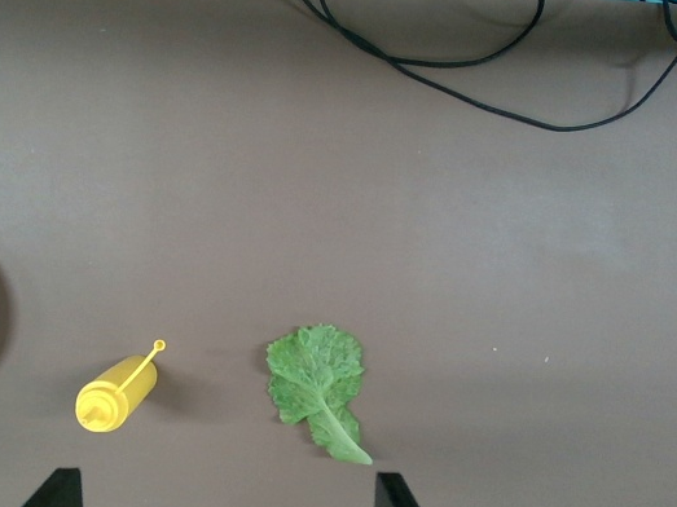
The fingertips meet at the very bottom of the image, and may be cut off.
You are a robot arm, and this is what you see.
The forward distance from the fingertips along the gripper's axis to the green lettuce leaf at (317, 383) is 40.0 cm.
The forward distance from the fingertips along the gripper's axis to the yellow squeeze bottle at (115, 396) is 27.7 cm.
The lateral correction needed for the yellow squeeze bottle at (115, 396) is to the left.
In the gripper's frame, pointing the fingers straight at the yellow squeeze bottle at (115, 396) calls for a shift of 12.0 cm left and 5.7 cm down.
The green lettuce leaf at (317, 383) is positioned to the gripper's right.
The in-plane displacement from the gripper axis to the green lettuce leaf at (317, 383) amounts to 7.3 cm right and 8.1 cm down.
